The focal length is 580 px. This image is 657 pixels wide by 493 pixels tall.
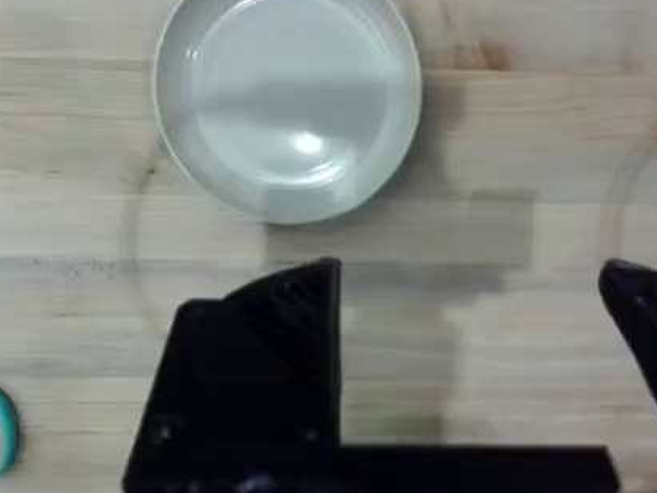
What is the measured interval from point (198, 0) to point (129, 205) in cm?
15.0

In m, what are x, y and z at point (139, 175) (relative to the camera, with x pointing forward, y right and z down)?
(0.414, -0.134, -0.050)

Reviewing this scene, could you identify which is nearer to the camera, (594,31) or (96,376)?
(594,31)

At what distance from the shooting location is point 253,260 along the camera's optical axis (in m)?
0.42

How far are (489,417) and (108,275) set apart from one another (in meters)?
0.31

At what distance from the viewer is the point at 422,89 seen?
15.98 inches

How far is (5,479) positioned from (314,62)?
394mm

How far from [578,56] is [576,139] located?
0.188 ft

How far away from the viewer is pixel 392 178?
1.367ft

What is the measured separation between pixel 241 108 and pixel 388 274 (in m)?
0.16

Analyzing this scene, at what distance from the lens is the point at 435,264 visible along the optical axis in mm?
428

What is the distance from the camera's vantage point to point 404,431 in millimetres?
451

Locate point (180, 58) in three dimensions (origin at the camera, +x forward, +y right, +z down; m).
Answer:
(0.401, -0.102, -0.130)

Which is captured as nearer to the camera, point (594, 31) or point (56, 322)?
point (594, 31)

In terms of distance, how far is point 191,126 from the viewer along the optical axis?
40.9cm

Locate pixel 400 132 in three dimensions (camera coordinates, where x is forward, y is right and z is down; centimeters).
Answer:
(41.1, 5.1, -8.1)

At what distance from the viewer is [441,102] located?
1.339ft

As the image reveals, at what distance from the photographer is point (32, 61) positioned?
1.313 feet

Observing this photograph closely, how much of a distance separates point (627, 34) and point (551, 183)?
115 millimetres

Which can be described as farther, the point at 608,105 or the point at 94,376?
the point at 94,376

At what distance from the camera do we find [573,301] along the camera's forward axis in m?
0.43
